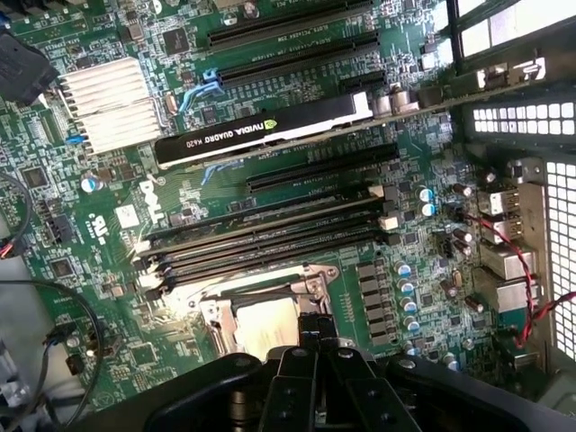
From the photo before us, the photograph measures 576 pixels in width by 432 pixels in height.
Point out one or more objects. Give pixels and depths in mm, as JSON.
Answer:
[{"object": "black graphics card", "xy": [261, 130], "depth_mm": 138}, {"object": "cpu", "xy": [265, 328], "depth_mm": 229}, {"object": "finned heat sink", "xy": [108, 103], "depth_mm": 191}]

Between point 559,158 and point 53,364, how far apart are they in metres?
0.35

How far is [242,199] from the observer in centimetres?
21.7

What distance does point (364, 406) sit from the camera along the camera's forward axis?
77 millimetres

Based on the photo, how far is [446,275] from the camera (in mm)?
231

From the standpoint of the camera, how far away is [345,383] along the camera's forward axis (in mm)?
88

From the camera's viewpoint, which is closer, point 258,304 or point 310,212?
point 310,212

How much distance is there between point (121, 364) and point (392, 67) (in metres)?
0.26

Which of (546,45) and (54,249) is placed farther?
(54,249)

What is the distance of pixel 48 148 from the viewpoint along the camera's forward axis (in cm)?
20.7

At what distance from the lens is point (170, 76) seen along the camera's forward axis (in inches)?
7.78

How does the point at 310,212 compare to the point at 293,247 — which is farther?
the point at 293,247

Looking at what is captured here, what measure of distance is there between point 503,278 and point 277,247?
13.3 centimetres

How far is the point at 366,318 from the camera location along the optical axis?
0.24 metres

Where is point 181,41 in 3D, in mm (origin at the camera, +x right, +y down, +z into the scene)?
(-58, -98, 193)

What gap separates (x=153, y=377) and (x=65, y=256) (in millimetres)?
103

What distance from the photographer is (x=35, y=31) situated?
19.1 centimetres

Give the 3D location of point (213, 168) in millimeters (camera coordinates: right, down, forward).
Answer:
(-44, -30, 211)
